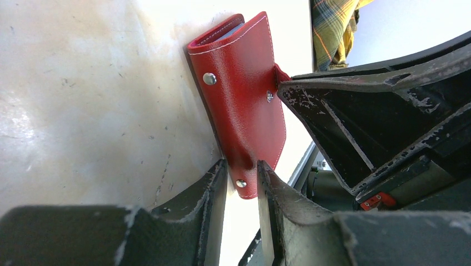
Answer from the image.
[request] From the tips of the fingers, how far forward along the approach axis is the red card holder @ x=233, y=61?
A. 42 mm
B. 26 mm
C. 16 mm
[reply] B. 26 mm
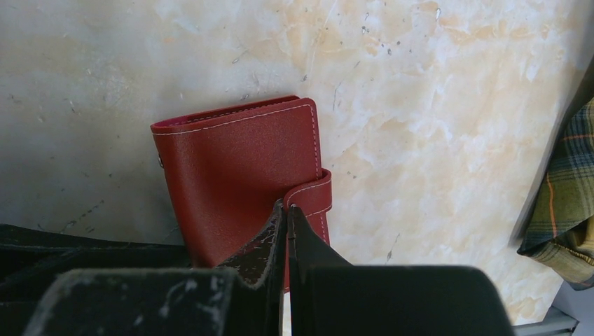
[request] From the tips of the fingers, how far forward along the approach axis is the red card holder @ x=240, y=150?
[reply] 16 mm.
